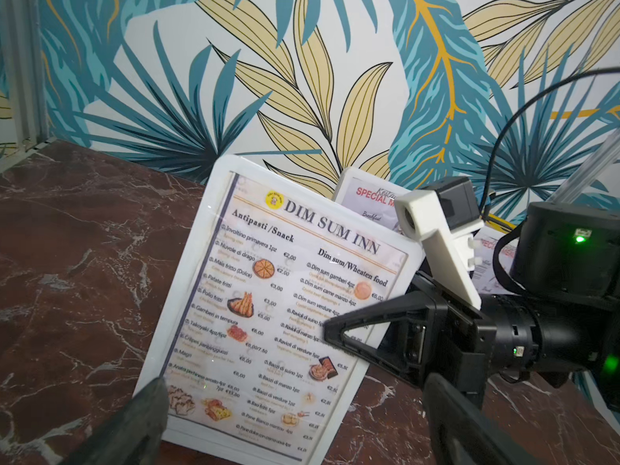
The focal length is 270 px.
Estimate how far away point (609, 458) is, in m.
0.455
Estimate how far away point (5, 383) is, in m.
0.216
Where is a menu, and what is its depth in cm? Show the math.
Pixel: (292, 267)
Edge pixels: (214, 429), (323, 208)
Size in the image = sqrt((323 - 214)^2 + (429 - 208)^2) = 246 px
Physical size: about 18.8 cm
Distance = focal length * physical size / size in the image = 270 * 18.8 / 246 = 20.6 cm
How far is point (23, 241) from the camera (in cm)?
31.0
